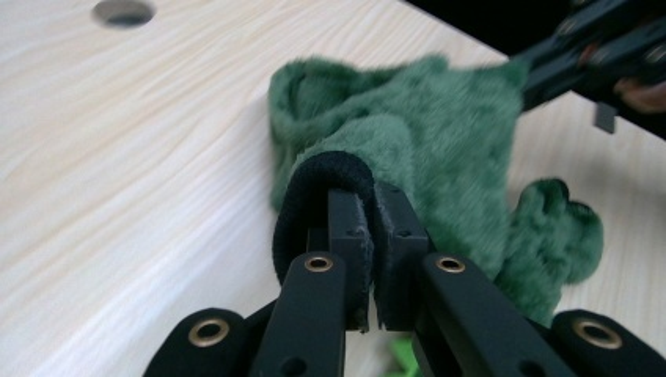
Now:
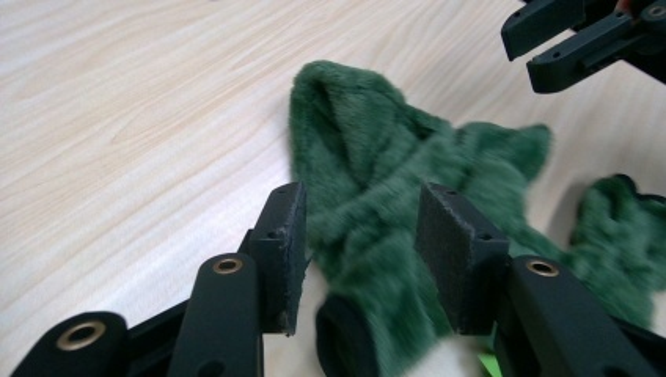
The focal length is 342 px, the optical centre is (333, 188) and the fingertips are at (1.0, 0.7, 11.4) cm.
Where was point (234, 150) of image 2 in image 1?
[144, 176]
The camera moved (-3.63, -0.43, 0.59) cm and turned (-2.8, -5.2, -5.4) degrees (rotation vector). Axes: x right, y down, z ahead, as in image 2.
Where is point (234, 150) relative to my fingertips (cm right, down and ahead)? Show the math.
Match in image 1: (144, 176)
Lens distortion: small
Without the rotation = (144, 176) rotated by (2.8, 5.2, 5.4) degrees = (185, 145)
Disparity in x = 185 − 234 = -49 px
Pixels from centre = 185 − 333 = -148 px
Depth = (focal length × move right − pixels from centre × move ahead) / disparity = (342 × (-3.63) − (-148) × 0.59) / (-49) = (-1241.46 − (-87.32)) / (-49) = -1154.14 / (-49) = 23.6 cm
Right of the camera = (x − centre x) × depth / focal length = (234 − 333) × 23.6 / 342 = -6.8 cm
Down from the camera = (y − centre y) × depth / focal length = (150 − 188) × 23.6 / 342 = -2.6 cm
Offset = (right, down, depth) − fingertips = (-6.8, -2.6, 23.6) − (1.0, 0.7, 11.4) = (-7.8, -3.3, 12.2) cm
Between the fingers? no
